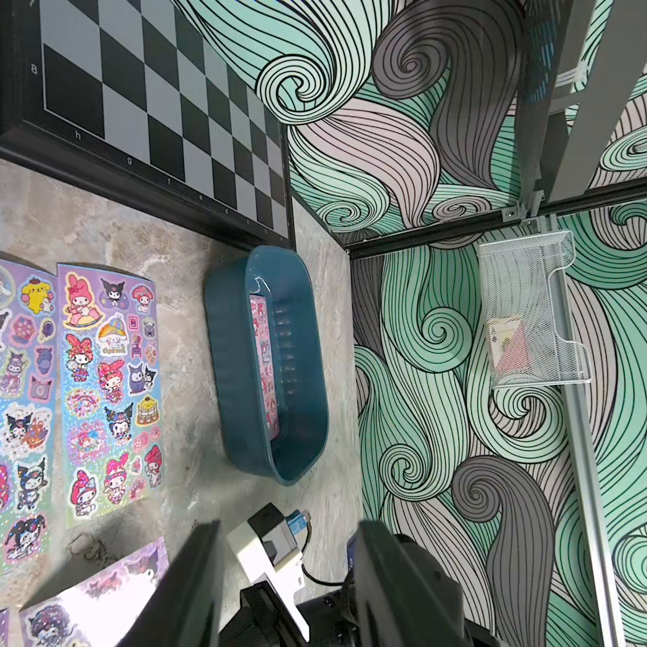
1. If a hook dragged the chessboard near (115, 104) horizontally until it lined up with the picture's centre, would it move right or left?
right
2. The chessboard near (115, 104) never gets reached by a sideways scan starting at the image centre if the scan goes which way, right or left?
right
